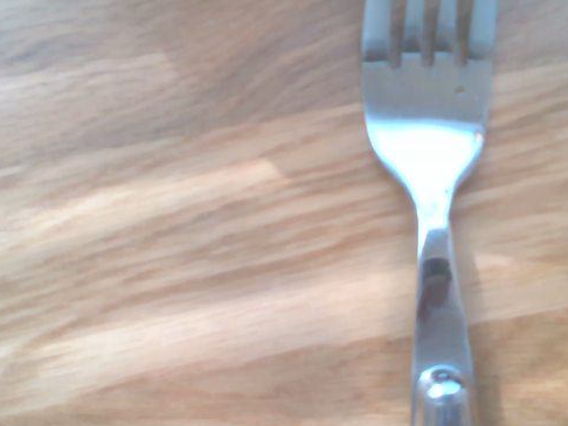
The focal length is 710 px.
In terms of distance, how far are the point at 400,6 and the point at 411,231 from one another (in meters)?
0.05

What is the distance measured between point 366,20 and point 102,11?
55mm

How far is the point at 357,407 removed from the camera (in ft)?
0.48

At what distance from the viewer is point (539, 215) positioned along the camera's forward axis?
5.76 inches

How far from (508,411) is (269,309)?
0.05 m

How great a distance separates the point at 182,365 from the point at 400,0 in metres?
0.09

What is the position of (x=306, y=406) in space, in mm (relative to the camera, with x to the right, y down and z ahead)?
(5, 40, 145)

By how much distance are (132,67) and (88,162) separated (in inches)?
0.86

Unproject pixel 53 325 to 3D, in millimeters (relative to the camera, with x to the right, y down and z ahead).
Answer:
(-47, 23, 146)

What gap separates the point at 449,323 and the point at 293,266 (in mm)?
33

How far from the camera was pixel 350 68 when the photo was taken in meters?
0.15

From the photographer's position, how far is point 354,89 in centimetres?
14.7

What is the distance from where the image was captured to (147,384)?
0.478ft

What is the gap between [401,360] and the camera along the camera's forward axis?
0.15 m

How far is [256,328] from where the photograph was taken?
0.15 m

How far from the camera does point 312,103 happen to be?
147mm

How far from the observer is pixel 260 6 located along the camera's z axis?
14.7 centimetres

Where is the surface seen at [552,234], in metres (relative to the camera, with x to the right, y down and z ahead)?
(0.055, 0.004, 0.146)
